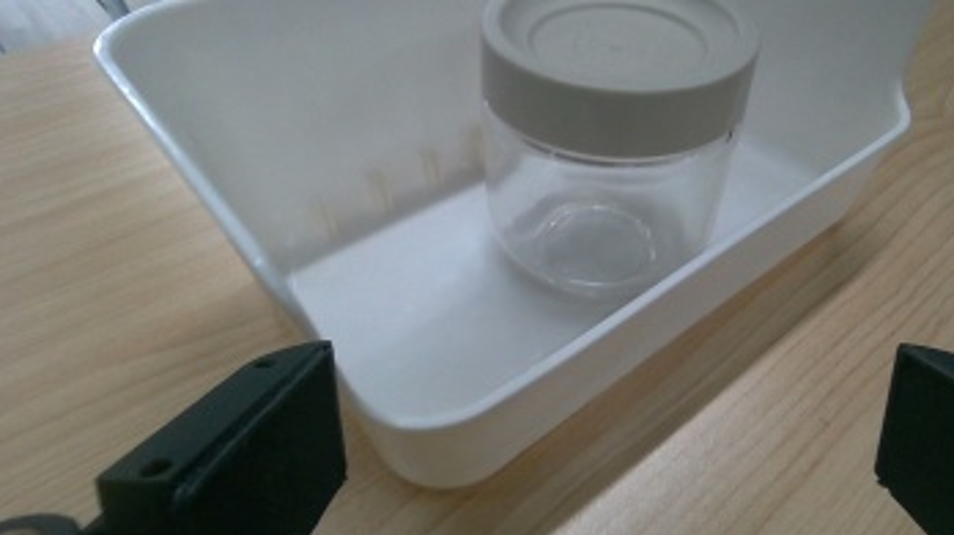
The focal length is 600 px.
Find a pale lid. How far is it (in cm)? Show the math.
Pixel: (618, 75)
Edge pixels: (483, 79), (749, 79)
Apparent span = 749 - 483 = 266 px
Physical span ≈ 7.1 cm
Distance = focal length × physical span / apparent span = 600 × 7.1 / 266 = 16.0 cm
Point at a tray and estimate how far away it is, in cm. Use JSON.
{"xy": [302, 102], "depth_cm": 20.2}
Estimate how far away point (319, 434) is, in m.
0.084
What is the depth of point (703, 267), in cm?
16.4
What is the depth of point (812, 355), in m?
0.209
